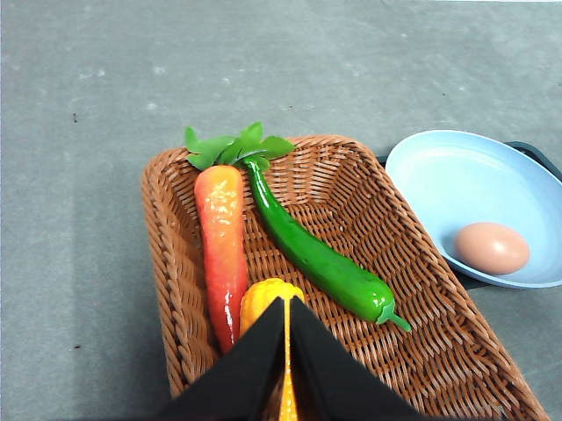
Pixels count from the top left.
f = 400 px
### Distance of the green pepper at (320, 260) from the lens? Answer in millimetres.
306 millimetres.

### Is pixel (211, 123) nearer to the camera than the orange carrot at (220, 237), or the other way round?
The orange carrot at (220, 237).

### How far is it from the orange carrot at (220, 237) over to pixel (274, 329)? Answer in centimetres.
19.3 centimetres.

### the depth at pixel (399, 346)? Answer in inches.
11.7 inches.

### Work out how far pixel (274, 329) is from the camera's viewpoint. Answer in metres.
0.101 metres.

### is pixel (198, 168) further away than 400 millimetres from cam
No.

